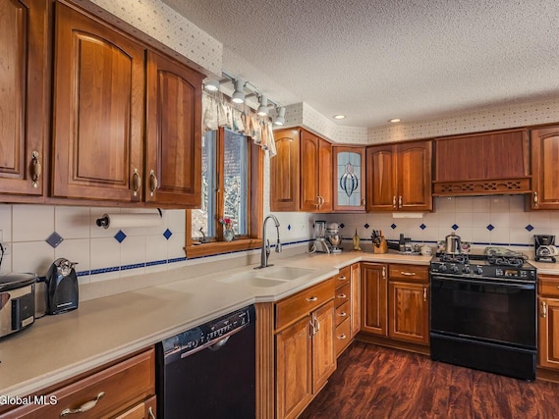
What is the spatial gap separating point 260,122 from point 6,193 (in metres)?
1.93

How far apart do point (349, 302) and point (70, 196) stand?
2470 mm

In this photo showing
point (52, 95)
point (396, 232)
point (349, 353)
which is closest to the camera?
point (52, 95)

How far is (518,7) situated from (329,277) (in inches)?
73.1

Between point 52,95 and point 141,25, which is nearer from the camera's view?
point 52,95

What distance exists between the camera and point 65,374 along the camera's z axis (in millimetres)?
881

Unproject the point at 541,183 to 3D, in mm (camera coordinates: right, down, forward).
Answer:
(2289, -232, 2877)

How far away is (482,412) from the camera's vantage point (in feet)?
7.12

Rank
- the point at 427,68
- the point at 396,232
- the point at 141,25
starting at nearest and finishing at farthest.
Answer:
the point at 141,25, the point at 427,68, the point at 396,232

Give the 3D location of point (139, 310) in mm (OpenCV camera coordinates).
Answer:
(-610, 442, 1404)

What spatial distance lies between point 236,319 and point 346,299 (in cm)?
163

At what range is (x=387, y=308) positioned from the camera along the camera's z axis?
3147mm

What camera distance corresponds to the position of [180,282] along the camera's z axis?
1994 millimetres

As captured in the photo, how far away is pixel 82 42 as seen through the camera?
1.22 meters

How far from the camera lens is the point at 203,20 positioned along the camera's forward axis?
1660 mm

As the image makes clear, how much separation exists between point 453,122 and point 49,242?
3420mm

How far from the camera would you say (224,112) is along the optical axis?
7.51 feet

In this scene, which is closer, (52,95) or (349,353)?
(52,95)

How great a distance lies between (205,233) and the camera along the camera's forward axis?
2.44 metres

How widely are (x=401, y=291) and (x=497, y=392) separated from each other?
99 cm

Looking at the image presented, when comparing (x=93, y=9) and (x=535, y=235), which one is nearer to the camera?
(x=93, y=9)

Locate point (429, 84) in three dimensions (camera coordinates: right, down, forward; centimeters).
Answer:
(114, -95, 249)

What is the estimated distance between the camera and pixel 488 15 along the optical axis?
1.64 meters
